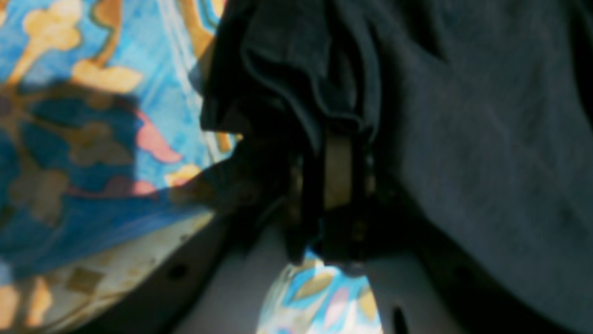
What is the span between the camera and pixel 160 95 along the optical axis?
0.10 meters

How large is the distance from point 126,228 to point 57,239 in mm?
16

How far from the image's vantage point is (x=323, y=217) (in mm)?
95

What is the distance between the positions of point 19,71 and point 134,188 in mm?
38

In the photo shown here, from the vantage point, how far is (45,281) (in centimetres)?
9.3

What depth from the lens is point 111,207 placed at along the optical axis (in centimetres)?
9.6

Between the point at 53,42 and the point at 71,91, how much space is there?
0.01m

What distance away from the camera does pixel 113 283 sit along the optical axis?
98 mm

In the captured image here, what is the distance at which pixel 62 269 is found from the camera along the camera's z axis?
0.308 ft

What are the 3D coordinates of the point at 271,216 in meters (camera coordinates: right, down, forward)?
(-0.006, 0.013, 0.084)

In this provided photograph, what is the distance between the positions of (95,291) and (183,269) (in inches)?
1.79

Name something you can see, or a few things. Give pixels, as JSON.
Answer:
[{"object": "t-shirt", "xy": [507, 130]}]

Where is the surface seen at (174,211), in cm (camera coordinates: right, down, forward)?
(-3.6, 1.3, 10.1)

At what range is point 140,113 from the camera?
0.313 ft

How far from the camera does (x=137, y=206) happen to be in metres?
0.10
